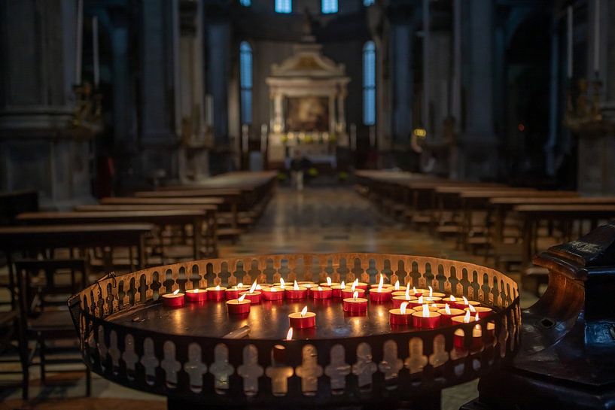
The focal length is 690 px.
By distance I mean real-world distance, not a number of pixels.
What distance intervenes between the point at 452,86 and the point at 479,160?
250cm

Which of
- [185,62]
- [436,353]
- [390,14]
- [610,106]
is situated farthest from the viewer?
[390,14]

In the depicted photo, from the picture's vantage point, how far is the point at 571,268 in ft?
6.56

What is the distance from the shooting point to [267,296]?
2338 mm

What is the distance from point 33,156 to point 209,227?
2472mm

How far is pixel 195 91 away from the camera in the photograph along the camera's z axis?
20.0 metres

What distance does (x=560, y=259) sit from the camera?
212 cm

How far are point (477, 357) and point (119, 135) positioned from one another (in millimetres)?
20661

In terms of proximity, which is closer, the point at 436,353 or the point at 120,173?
the point at 436,353

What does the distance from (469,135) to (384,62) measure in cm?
1646

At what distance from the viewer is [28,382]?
152 inches

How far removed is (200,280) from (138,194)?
7.33m

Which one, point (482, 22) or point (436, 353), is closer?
point (436, 353)

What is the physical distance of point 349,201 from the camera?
19734 mm

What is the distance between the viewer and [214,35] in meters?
28.7

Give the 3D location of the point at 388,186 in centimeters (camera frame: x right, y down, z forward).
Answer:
(180, -40, 1541)

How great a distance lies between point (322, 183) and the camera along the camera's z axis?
2955 centimetres

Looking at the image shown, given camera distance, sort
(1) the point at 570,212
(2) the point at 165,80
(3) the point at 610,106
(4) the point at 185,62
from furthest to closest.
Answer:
(4) the point at 185,62 > (2) the point at 165,80 > (3) the point at 610,106 > (1) the point at 570,212

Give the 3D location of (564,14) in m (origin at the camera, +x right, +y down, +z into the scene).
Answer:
(7.39, -5.48, 19.89)

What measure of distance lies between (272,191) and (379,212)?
6.74 meters

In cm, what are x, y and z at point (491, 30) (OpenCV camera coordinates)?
(420, -398, 1573)

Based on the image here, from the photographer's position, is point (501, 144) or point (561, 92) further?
point (561, 92)

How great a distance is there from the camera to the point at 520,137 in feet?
90.0
